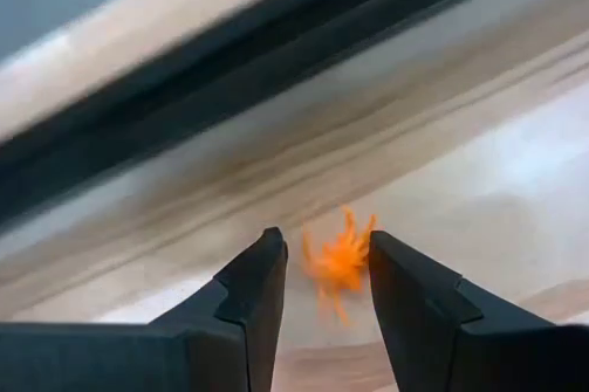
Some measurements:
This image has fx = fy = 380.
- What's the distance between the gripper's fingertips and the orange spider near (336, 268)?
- Approximately 0.2 in.
